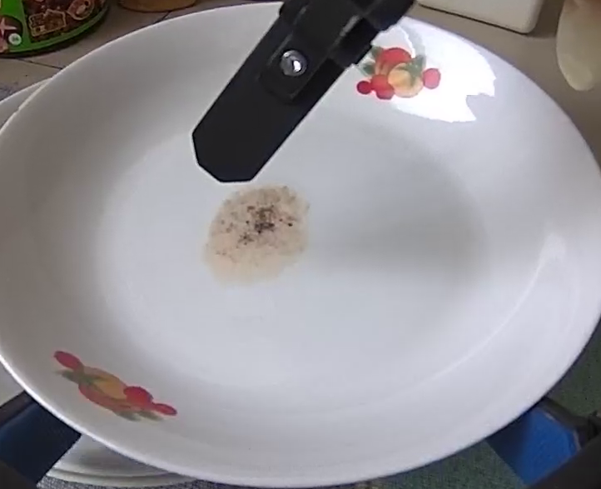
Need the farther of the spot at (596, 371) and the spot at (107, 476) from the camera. the spot at (596, 371)
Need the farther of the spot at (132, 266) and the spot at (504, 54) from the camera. the spot at (504, 54)
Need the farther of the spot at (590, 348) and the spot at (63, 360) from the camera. the spot at (590, 348)
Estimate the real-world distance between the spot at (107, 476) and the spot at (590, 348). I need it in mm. 174 mm
